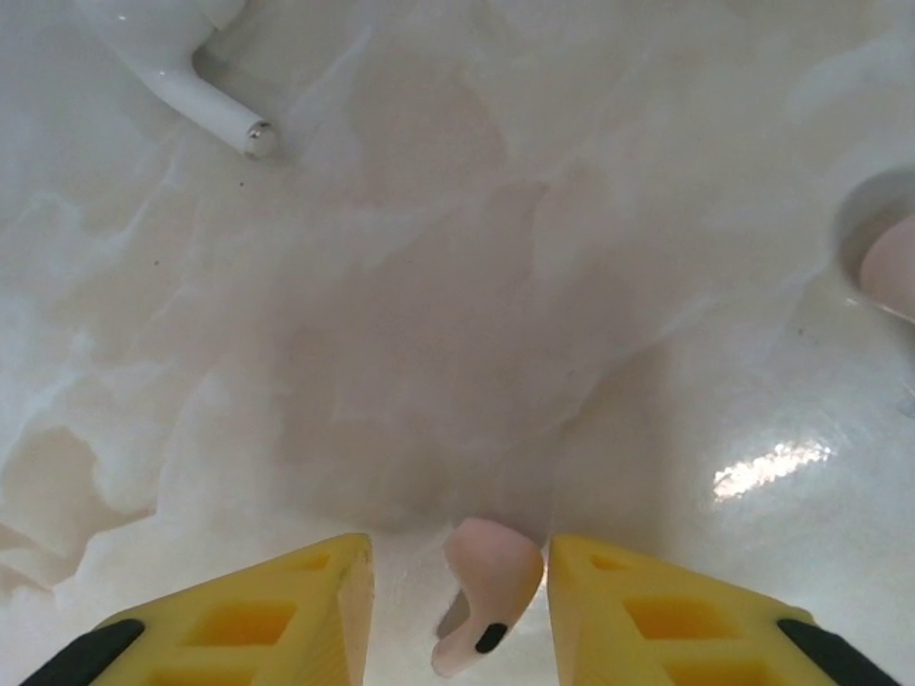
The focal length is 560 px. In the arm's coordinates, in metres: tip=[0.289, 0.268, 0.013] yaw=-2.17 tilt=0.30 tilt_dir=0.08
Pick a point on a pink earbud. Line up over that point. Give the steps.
Pink earbud: pixel (485, 586)
Spot straight below the gripper: (461, 561)
Gap right in the picture ≈ 0.004 m
Gap up in the picture ≈ -0.002 m
Picture right, in the arm's axes = (cos(yaw), sin(yaw)) = (cos(-2.17), sin(-2.17)) = (-0.564, -0.826)
Picture up, in the arm's axes = (-sin(yaw), cos(yaw)) = (0.826, -0.564)
Move = gap right · picture right + gap up · picture up = 0.004 · (-0.564, -0.826) + (-0.002) · (0.826, -0.564) = (-0.004, -0.002) m
New position = tip + move = (0.289, 0.268) + (-0.004, -0.002) = (0.285, 0.266) m
Length of the move = √((-0.004)² + (-0.002)²) = 0.004 m
Already lined up (within 0.02 m)? 0.004 < 0.02, so yes
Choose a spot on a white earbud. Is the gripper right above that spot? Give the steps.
White earbud: pixel (200, 93)
Spot straight below the gripper: (461, 561)
Gap right in the picture ≈ -0.039 m
Gap up in the picture ≈ 0.075 m
Picture right, in the arm's axes = (cos(yaw), sin(yaw)) = (cos(-2.17), sin(-2.17)) = (-0.564, -0.826)
Picture up, in the arm's axes = (-sin(yaw), cos(yaw)) = (0.826, -0.564)
Move = gap right · picture right + gap up · picture up = -0.039 · (-0.564, -0.826) + 0.075 · (0.826, -0.564) = (0.084, -0.010) m
New position = tip + move = (0.289, 0.268) + (0.084, -0.010) = (0.373, 0.258) m
Length of the move = √(0.084² + (-0.010)²) = 0.085 m
Lined up (within 0.02 m)? 0.085 ≥ 0.02, so no
